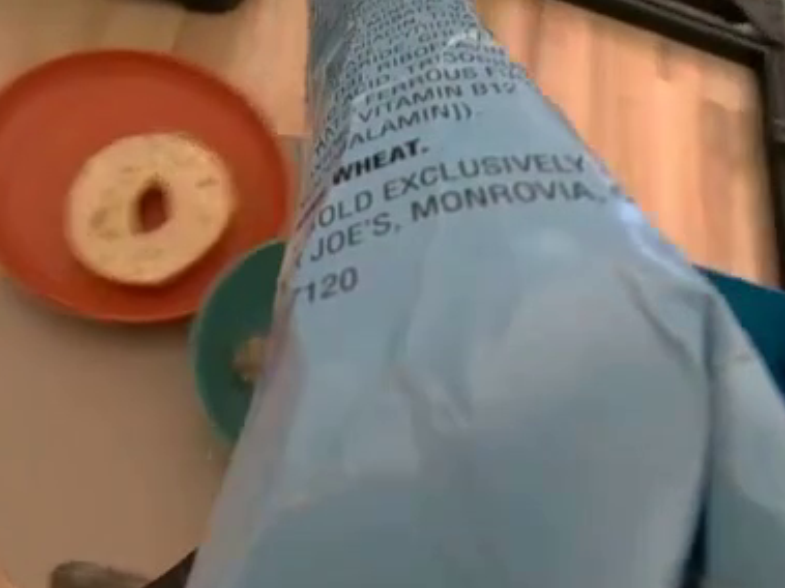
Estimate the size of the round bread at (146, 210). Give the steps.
Real size ≈ 10.0 cm
Endpoints: (69, 210), (233, 210)
Apparent size = 233 - 69 = 164 px
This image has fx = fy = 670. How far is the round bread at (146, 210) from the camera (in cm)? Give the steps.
Distance = focal length × real size / apparent size = 670 × 10.0 / 164 = 40.9 cm
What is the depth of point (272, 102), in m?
0.507
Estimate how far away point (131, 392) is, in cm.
40.9
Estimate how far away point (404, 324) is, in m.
0.063
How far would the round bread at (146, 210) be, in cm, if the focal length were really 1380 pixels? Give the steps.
Distance = focal length × real size / apparent size = 1380 × 10.0 / 164 = 84.1 cm
